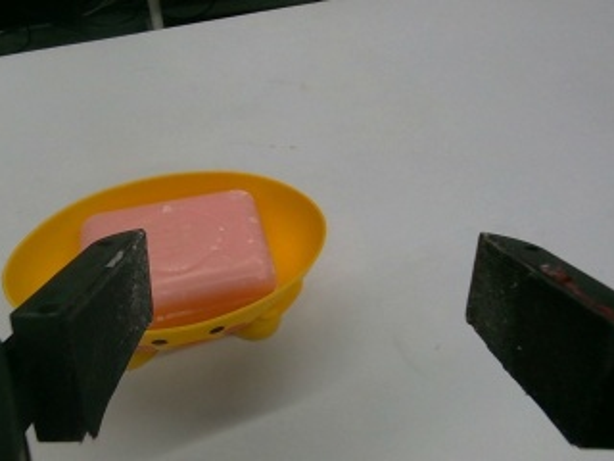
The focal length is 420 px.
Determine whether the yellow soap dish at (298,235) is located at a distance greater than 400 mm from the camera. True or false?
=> False
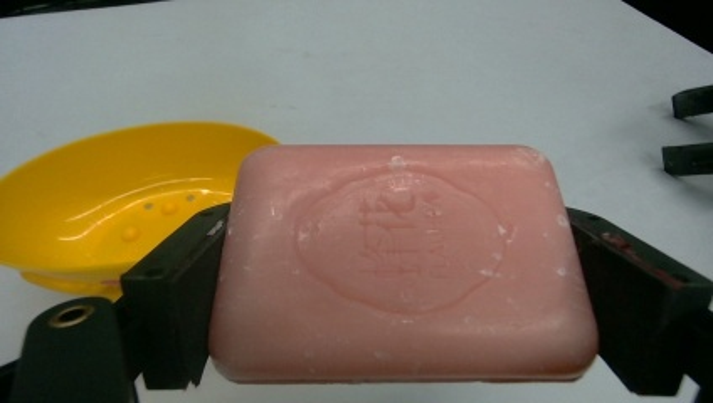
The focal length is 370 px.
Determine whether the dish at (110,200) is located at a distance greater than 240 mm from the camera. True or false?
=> False
